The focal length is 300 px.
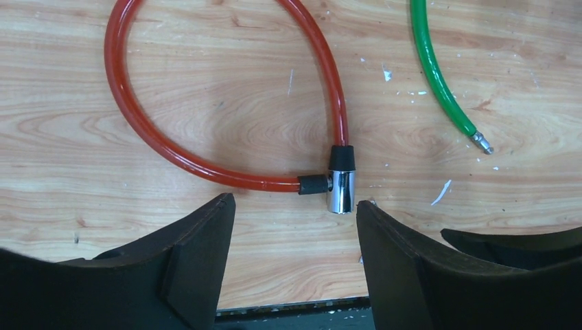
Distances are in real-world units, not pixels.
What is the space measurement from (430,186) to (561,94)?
187mm

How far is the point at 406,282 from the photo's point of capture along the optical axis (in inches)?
3.22

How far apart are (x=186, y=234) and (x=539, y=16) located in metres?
0.402

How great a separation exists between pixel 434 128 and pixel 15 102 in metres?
0.359

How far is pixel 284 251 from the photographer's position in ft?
0.927

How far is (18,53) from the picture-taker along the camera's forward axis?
0.705ft

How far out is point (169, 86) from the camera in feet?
0.787

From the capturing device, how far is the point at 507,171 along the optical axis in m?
0.326

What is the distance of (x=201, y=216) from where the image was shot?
0.112 metres

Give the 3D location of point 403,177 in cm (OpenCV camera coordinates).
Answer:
(10.8, 0.9, 29.9)

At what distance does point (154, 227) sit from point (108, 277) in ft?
0.732

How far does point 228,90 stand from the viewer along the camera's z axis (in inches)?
9.86

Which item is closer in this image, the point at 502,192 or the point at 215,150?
the point at 215,150

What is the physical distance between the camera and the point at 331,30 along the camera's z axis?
0.858ft

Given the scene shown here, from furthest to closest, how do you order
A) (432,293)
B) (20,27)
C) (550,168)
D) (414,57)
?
(550,168) → (414,57) → (20,27) → (432,293)

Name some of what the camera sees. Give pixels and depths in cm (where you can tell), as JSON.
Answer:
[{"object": "red cable lock", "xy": [137, 124]}, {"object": "chrome lock barrel", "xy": [340, 190], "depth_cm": 26.2}]

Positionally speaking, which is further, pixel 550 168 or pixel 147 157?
pixel 550 168

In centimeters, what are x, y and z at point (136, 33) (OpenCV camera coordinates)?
(-12.5, -10.5, 22.9)
